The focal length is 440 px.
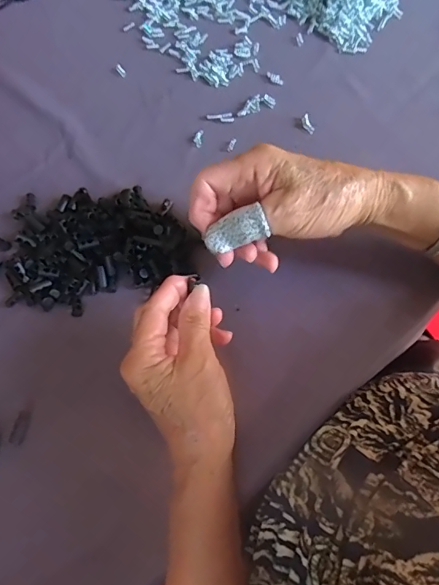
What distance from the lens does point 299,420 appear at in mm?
349

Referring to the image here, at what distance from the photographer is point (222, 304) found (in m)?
0.368

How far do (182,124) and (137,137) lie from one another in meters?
0.047

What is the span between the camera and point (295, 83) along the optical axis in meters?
0.473

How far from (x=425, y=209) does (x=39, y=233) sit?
312 mm

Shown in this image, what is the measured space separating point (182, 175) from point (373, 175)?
0.186 metres

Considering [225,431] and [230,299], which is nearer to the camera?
[225,431]

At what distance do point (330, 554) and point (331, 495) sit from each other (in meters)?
0.037

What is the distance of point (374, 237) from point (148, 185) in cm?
20.8

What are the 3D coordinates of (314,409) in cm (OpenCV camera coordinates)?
(7.7, 9.5, 35.1)

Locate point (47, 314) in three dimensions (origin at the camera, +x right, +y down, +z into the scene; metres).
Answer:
(-0.145, 0.020, 0.372)

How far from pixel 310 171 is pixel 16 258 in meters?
0.255

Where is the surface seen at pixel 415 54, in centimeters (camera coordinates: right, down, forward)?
(20.3, -24.4, 48.5)

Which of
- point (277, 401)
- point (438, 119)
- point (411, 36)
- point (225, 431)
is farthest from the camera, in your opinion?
point (411, 36)

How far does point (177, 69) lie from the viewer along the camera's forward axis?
48.9 centimetres

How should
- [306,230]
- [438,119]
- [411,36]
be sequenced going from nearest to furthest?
[306,230] < [438,119] < [411,36]

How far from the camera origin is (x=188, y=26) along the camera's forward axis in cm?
51.4

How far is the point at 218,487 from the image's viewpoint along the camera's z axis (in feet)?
0.864

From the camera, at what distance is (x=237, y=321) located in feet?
1.204

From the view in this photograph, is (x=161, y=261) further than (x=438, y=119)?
No

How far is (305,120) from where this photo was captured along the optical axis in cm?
44.6

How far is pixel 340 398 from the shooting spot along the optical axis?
0.351 m

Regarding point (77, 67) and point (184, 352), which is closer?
point (184, 352)
